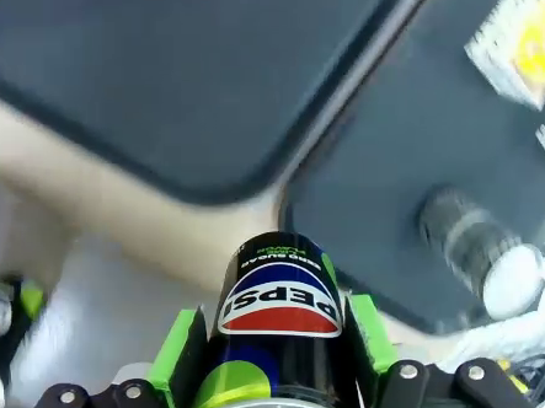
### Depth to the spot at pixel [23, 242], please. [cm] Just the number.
31.8

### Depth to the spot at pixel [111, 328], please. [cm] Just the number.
36.5

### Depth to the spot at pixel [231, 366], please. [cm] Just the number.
12.4

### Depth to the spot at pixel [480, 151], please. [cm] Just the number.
35.1

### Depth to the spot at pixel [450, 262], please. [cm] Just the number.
31.0

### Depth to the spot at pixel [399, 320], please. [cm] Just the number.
41.0

